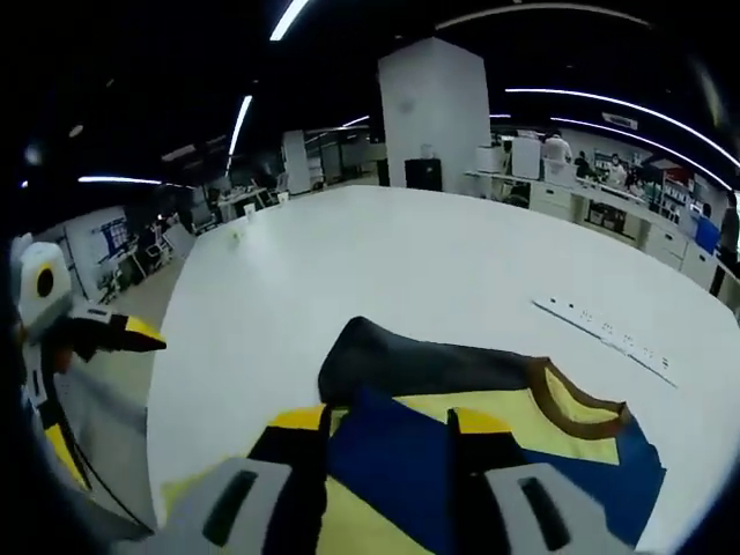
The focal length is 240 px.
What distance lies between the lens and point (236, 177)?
4434 mm

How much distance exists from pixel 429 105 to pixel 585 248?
2512 mm

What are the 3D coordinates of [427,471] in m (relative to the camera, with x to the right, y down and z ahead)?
(0.034, 0.136, 0.151)

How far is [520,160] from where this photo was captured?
5.564 feet

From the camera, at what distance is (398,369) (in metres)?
0.22

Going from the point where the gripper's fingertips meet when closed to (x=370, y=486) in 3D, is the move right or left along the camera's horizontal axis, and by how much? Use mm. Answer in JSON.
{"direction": "left", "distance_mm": 21}

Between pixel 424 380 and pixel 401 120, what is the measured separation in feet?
10.26

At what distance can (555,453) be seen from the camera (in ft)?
0.45

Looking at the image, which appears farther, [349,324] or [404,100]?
[404,100]

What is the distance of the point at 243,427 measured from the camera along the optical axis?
19.5cm

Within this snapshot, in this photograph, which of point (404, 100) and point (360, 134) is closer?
point (404, 100)

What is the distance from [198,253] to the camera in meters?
0.78

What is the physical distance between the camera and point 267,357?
284 millimetres

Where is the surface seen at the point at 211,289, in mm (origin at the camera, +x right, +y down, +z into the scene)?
(-412, -14, 479)

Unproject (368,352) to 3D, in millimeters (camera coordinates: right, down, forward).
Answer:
(-14, 56, 235)

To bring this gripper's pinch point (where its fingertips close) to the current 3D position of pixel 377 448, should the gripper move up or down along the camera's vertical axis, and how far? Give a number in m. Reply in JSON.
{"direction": "down", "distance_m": 0.071}

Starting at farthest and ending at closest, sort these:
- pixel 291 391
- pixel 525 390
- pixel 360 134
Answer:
pixel 360 134, pixel 291 391, pixel 525 390

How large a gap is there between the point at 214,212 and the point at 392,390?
5.84 m

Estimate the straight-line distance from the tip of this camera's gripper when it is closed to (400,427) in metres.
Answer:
0.08

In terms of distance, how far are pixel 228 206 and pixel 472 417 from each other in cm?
523.4

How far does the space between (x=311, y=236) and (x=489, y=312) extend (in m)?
0.56

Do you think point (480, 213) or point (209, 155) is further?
point (209, 155)

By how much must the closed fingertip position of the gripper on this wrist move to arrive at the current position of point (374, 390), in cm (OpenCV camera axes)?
(-1.9, 2.8, 7.6)

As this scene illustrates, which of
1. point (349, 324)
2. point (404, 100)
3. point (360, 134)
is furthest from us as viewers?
point (360, 134)

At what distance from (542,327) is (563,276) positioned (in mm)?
179

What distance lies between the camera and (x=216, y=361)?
27.9 centimetres

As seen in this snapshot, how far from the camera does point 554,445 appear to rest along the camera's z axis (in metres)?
0.14
